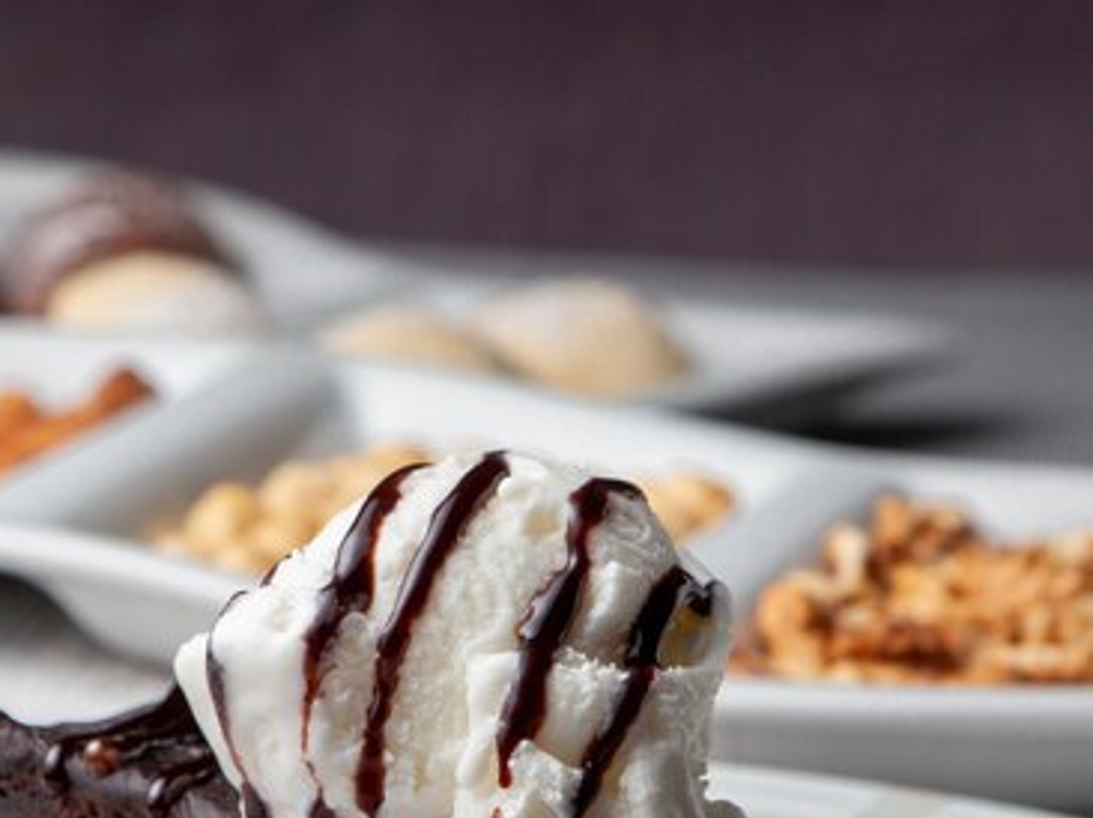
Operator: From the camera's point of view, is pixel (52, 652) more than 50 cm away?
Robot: Yes
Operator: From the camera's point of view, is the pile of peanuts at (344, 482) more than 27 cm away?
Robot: Yes
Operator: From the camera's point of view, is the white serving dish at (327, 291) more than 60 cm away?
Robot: Yes
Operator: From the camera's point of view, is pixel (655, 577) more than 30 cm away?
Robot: Yes
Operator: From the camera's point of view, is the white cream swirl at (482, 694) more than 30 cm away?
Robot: Yes
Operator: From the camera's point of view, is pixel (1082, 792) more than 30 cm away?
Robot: Yes
